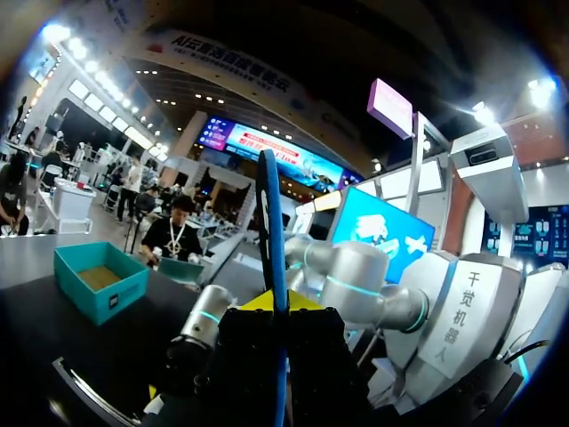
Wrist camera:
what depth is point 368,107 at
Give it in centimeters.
173.2 centimeters.
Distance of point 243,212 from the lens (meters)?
6.659 meters.
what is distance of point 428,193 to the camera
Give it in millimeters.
2390 millimeters.
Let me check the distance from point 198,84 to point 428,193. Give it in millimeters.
6785 millimeters.
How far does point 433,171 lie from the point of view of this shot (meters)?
2.202 meters.
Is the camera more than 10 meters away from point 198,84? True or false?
False.
